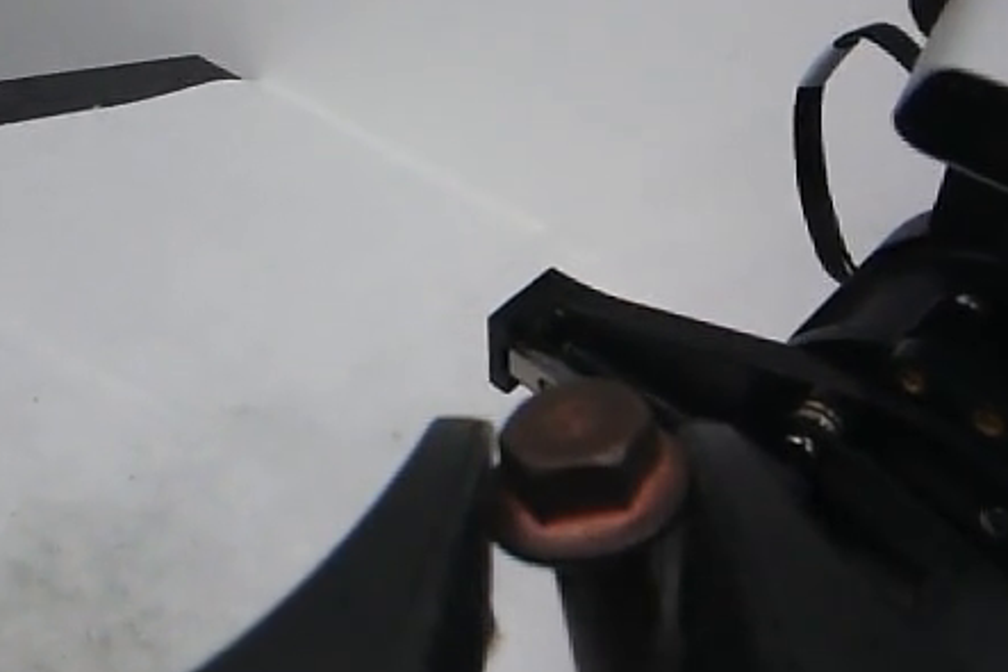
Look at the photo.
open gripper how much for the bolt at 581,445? 14 mm
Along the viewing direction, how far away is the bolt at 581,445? 99 mm
